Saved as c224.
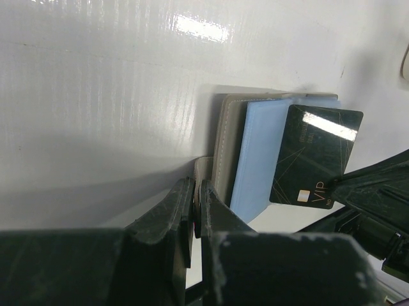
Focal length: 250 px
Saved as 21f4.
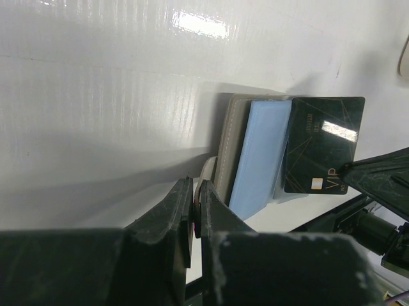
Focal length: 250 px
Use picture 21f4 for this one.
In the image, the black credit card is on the right.
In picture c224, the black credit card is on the right.
